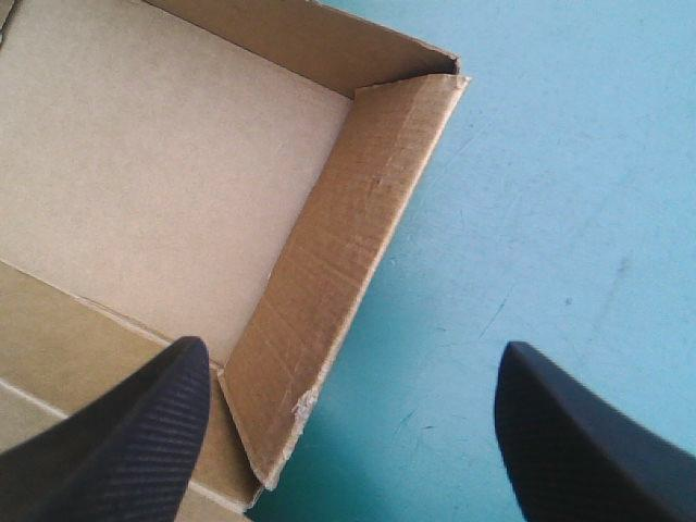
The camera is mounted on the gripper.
tool tip to the box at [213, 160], distance please
[centimetres] Round it. Just the number.
22
